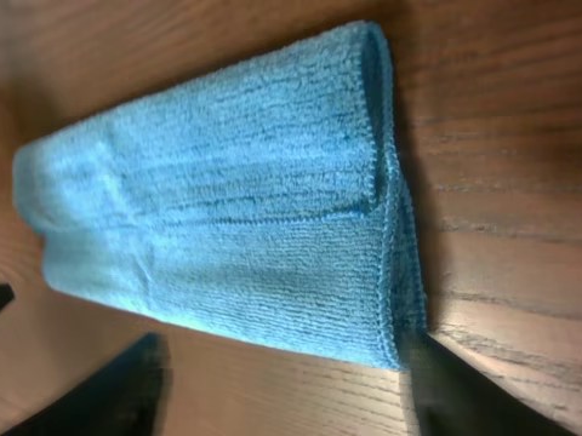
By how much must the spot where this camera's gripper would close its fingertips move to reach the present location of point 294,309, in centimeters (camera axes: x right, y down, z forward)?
(0.4, 0.3, 6.6)

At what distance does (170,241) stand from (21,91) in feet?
0.715

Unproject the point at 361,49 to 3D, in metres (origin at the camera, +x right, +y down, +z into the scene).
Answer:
(0.023, -0.054, 0.126)

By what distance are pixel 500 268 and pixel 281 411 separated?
5.47 inches

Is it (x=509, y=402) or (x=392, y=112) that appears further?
(x=392, y=112)

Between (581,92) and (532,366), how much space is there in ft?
0.290

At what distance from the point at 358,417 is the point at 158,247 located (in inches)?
5.28

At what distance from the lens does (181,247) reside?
206 millimetres

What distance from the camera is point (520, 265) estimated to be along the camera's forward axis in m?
0.130

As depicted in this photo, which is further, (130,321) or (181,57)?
(130,321)

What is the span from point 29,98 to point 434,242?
0.323 m

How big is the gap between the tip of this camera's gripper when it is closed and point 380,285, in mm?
56

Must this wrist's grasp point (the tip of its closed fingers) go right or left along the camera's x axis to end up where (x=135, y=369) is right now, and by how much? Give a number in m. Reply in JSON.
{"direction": "left", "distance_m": 0.026}

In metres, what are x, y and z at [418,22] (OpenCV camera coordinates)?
(0.043, -0.065, 0.131)

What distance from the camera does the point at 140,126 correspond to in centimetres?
19.4

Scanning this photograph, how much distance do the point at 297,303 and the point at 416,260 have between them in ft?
0.162

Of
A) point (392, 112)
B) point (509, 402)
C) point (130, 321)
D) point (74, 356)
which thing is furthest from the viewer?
point (74, 356)

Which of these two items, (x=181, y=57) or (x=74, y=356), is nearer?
(x=181, y=57)

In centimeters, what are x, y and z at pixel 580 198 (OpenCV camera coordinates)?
(8.5, -0.6, 11.7)

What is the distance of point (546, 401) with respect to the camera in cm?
13.4

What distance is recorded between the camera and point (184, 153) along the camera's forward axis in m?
0.183

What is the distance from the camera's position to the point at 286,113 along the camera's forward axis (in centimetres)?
14.3

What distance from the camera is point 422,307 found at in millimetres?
148

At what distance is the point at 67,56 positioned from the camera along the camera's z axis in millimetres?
260

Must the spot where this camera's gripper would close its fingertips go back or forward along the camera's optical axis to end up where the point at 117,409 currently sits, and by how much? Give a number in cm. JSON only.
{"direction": "back", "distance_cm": 2.9}

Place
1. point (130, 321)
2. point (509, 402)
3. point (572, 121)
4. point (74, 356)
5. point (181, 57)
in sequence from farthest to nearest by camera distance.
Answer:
point (74, 356) > point (130, 321) > point (181, 57) > point (572, 121) > point (509, 402)

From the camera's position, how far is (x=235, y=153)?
6.54 inches
